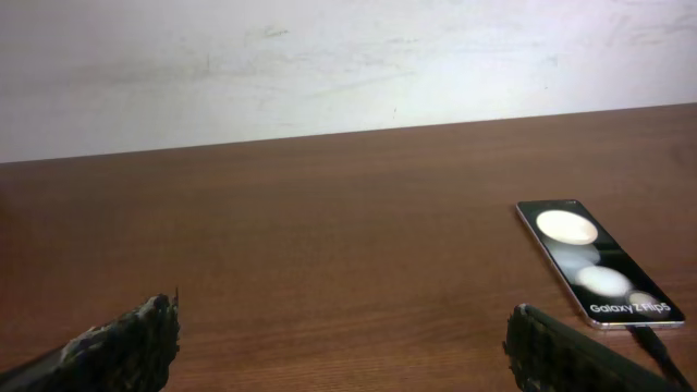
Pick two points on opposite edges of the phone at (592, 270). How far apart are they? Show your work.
Real size ~ 16.7 cm
Endpoints: (527, 201), (642, 324)
Size in pixels = sqrt((642 - 527)**2 + (324 - 201)**2) = 168 px
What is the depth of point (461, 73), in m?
0.584
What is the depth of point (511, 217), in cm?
40.0
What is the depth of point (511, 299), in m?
0.305
